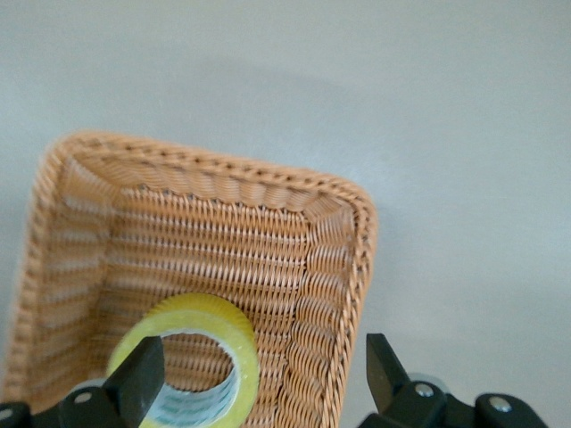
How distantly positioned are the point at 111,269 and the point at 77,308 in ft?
0.126

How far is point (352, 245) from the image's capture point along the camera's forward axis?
0.264 m

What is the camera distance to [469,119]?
0.328 m

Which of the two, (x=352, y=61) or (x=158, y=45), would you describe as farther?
(x=352, y=61)

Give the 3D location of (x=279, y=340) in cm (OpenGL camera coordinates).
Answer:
(-0.7, -11.3, -31.3)

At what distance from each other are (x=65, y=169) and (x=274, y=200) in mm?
154

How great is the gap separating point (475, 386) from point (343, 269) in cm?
20.4

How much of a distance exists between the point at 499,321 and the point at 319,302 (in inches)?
7.61

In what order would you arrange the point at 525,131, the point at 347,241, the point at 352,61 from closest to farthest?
the point at 347,241 → the point at 352,61 → the point at 525,131

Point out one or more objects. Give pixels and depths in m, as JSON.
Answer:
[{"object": "tape", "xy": [192, 358], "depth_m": 0.305}, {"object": "basket", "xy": [223, 231], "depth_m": 0.302}]

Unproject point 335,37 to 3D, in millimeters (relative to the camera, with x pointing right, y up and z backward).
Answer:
(43, 160, -309)

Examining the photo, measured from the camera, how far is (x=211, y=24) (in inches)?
11.64

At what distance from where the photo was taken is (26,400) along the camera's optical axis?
0.246 meters

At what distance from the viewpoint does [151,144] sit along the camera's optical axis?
24.0cm

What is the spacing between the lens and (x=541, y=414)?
0.349 meters

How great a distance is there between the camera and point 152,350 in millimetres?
137

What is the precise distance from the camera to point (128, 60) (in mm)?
288

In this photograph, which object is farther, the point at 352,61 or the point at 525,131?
the point at 525,131
